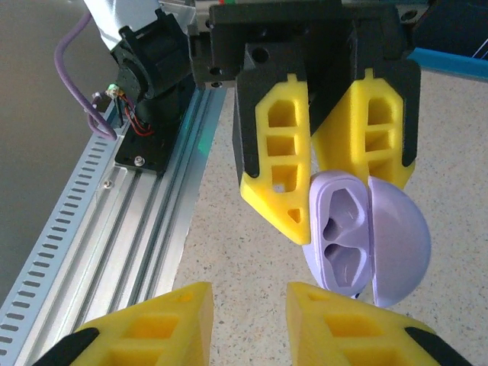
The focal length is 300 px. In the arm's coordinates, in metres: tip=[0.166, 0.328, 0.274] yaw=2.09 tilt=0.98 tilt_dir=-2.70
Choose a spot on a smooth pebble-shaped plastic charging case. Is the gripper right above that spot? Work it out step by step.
Smooth pebble-shaped plastic charging case: at (371, 236)
Spot straight below the gripper: (220, 336)
Error right in the picture ≈ 0.043 m
Error up in the picture ≈ 0.020 m
Picture right, in the arm's axes = (cos(yaw), sin(yaw)) = (cos(2.09), sin(2.09)) = (-0.496, 0.868)
Picture up, in the arm's axes = (-sin(yaw), cos(yaw)) = (-0.868, -0.496)
Move = error right × picture right + error up × picture up = 0.043 × (-0.496, 0.868) + 0.020 × (-0.868, -0.496) = (-0.039, 0.027) m
Goal = tip + move = (0.166, 0.328) + (-0.039, 0.027) = (0.127, 0.355) m
Length of the move = √((-0.039)² + 0.027²) = 0.047 m
Lined up (within 0.02 m)? 0.047 ≥ 0.02, so no
